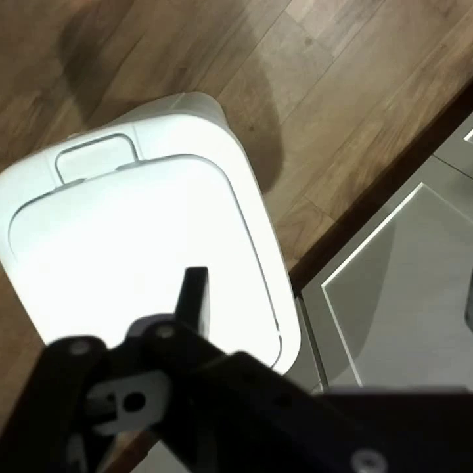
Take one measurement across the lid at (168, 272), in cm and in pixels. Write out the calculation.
Physical span ≈ 28.6 cm
Endpoints: (26, 309), (254, 250)
Span in the image = √((254 − 26)² + (309 − 250)²) = 236 px
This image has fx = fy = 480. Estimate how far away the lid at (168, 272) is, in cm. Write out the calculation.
Depth = focal length × physical span / span in the image = 480 × 28.6 / 236 = 58.2 cm
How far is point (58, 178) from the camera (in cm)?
52.4
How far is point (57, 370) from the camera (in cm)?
9.8
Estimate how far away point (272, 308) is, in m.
0.604
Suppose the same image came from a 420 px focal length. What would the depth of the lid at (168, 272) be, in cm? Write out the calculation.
Depth = focal length × physical span / span in the image = 420 × 28.6 / 236 = 50.9 cm
